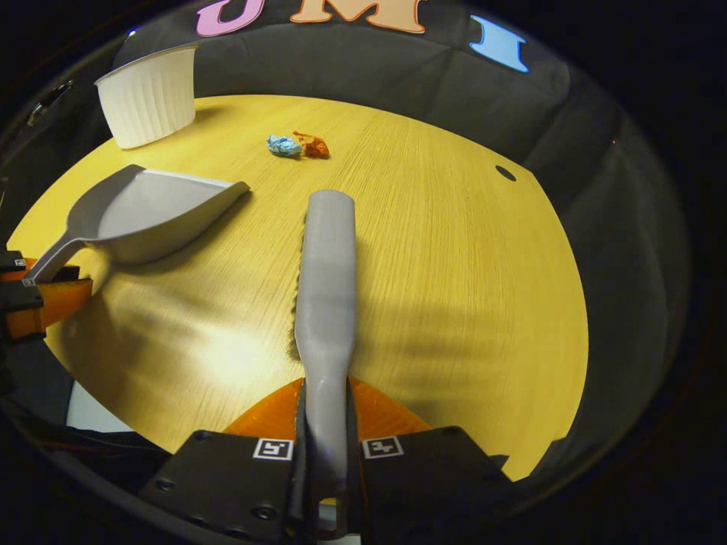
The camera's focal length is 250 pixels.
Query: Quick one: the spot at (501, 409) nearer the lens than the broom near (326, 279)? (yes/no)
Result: No
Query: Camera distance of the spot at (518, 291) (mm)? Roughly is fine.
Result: 240
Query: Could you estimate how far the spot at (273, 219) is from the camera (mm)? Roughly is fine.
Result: 213
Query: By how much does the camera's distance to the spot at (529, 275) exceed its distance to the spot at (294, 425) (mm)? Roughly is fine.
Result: 181
